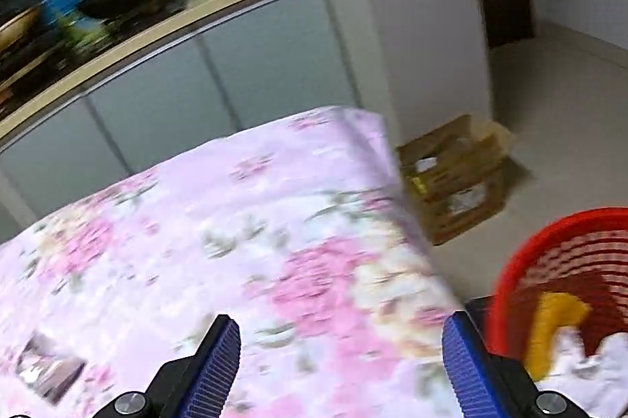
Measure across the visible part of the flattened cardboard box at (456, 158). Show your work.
Physical span ≈ 30.5 cm
Opposite edges: (440, 126), (486, 219)
Apparent span = √((486 - 440)² + (219 - 126)²) = 104 px
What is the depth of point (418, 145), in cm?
115.1
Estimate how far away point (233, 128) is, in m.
1.23
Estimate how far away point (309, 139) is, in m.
0.45
